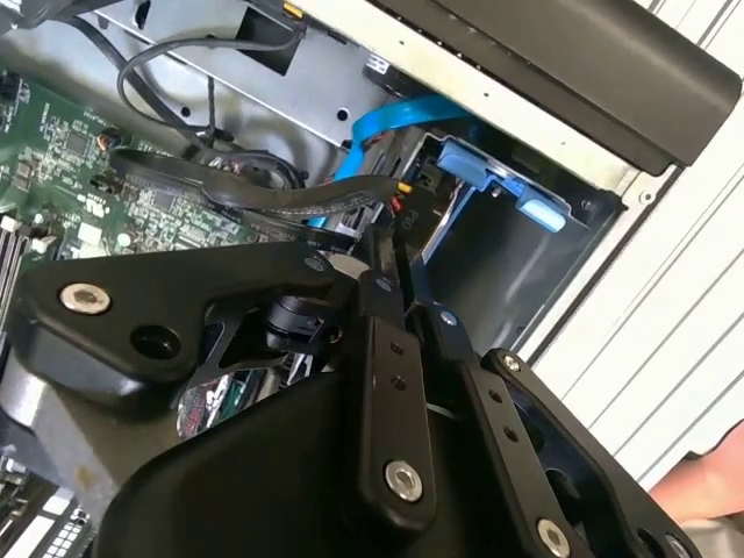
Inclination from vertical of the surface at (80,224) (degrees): 87°
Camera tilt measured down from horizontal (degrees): 67°
